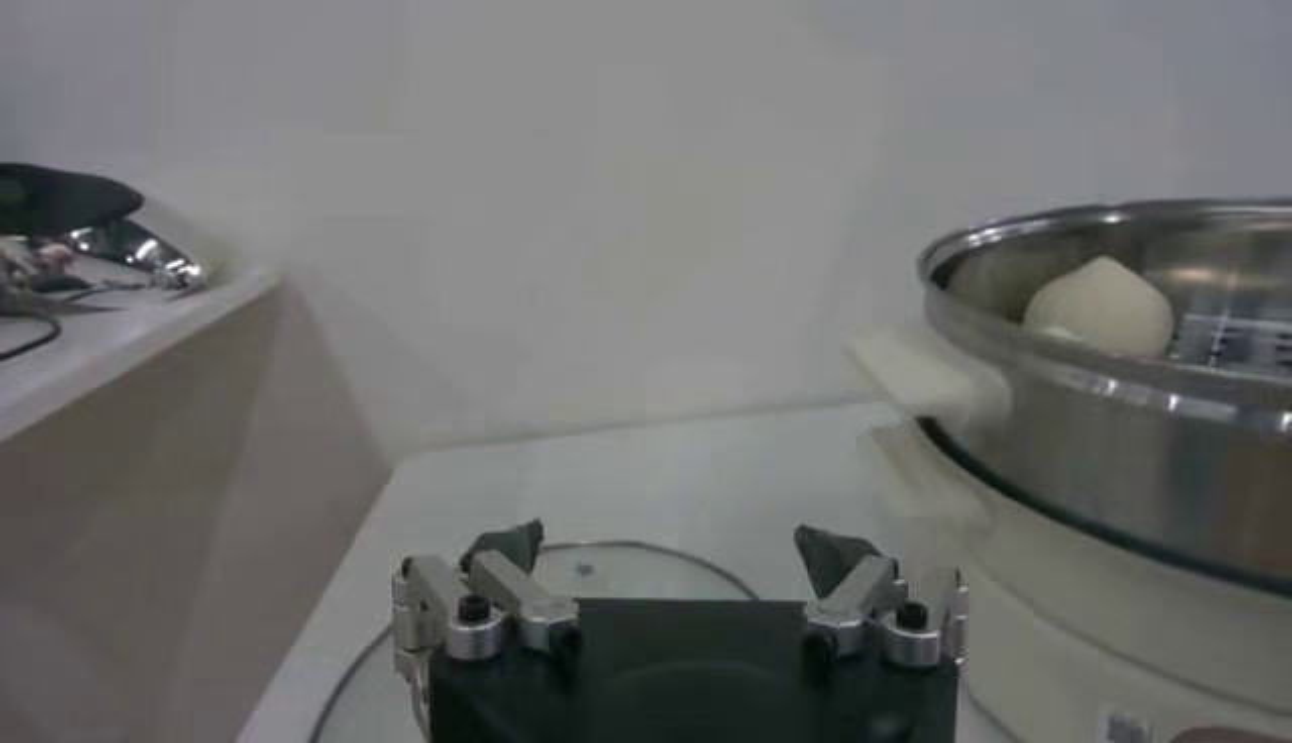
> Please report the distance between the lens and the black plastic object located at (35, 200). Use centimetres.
52.0 centimeters.
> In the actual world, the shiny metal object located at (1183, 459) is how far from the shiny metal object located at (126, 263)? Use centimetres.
68.6 centimeters.
